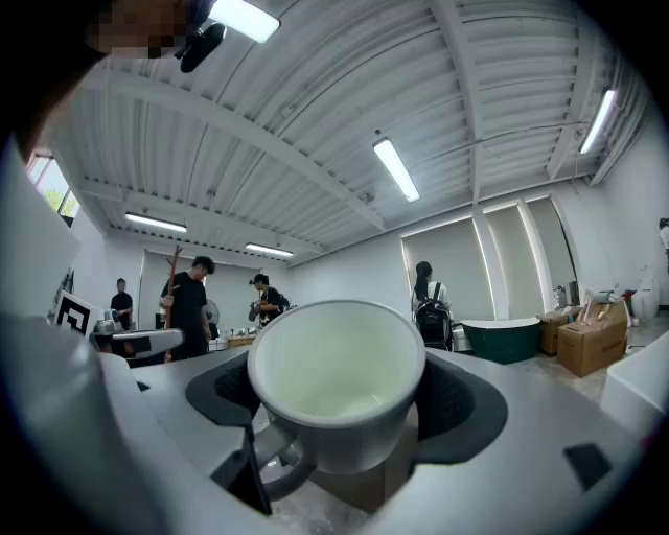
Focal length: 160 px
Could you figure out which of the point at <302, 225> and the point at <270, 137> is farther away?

The point at <302, 225> is deeper.

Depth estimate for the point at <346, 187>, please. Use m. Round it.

2.6 metres or so.

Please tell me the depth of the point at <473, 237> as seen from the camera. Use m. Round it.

Around 2.7 metres.

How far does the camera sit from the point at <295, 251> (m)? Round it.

It's roughly 5.4 metres from the lens.

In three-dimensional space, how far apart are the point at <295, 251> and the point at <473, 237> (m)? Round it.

I get 5.1 metres.

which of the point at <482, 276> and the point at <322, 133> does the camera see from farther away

The point at <482, 276> is the more distant one.

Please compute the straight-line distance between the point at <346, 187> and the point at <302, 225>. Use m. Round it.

Around 1.5 metres, point to point.

